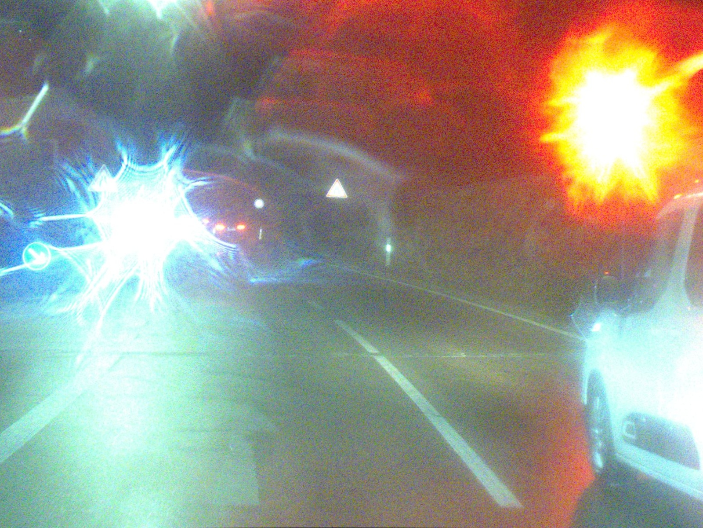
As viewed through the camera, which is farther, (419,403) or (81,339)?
(81,339)

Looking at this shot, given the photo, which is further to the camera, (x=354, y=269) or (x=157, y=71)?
(x=354, y=269)

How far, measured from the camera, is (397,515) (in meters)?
8.06

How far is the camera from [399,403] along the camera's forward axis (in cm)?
1275

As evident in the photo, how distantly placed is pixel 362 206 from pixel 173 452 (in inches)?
1957

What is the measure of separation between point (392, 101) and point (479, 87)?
331 inches

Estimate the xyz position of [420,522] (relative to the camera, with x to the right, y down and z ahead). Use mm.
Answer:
(361, 1345, 7910)

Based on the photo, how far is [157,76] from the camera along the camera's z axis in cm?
4080

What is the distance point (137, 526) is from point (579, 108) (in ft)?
117

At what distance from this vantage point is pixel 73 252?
33069 mm

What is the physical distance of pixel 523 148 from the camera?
49.8 metres

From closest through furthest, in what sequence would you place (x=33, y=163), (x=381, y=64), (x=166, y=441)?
(x=166, y=441) < (x=33, y=163) < (x=381, y=64)

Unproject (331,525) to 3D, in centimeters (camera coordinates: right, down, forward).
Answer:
(-10, 135, 786)

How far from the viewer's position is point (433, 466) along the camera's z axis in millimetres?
9487

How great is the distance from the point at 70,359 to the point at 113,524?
84.6ft

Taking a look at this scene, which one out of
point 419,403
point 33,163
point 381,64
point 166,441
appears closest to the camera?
point 166,441

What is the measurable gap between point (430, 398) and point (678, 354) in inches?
241

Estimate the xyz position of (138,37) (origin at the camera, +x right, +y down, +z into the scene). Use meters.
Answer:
(-5.74, -6.06, 40.52)

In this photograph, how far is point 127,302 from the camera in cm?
4097

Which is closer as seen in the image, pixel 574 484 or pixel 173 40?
pixel 574 484

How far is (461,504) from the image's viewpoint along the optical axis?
829cm

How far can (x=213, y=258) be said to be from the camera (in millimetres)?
41284

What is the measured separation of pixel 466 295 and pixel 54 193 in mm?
9325
